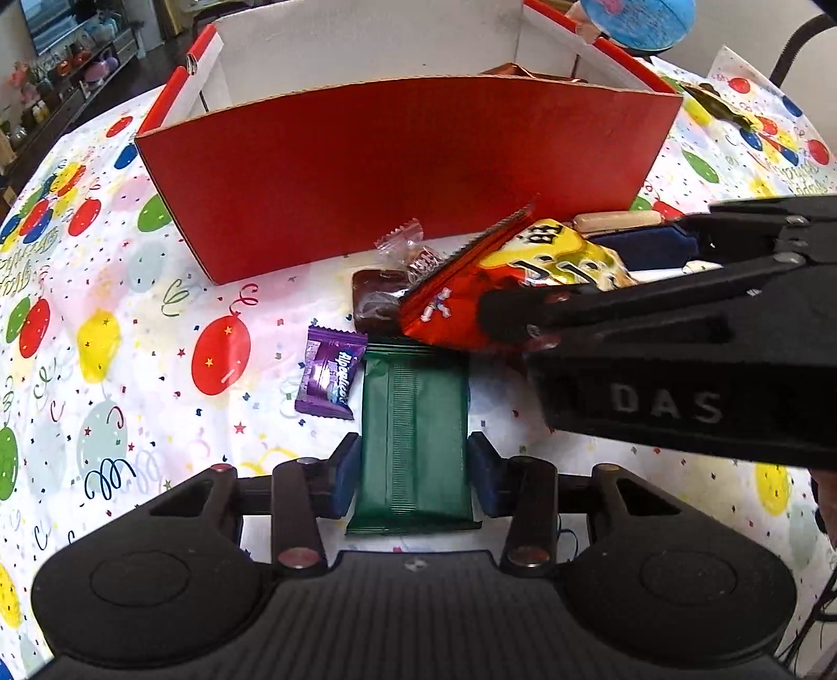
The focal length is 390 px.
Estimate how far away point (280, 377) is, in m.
0.18
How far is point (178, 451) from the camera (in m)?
0.16
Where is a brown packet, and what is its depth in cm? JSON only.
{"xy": [374, 308], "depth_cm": 17.8}
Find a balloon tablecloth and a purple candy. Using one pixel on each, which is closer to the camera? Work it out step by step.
Balloon tablecloth: at (131, 314), depth ≈ 19.9 cm
Purple candy: at (330, 378), depth ≈ 17.1 cm
Comparison: 17.1 < 19.9
Answer: purple candy
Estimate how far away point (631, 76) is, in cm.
17.8
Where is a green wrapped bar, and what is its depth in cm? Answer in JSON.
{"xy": [413, 434], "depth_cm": 15.5}
